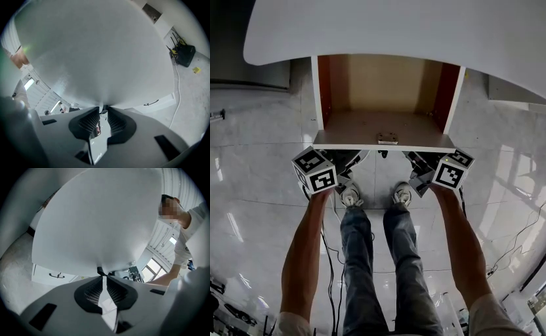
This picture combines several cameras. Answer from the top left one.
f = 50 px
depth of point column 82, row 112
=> Roughly 6.9 centimetres.
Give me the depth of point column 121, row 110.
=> Roughly 8.0 centimetres.
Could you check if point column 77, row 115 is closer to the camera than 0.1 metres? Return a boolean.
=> true
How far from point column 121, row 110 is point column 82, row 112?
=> Close to 6.6 centimetres.
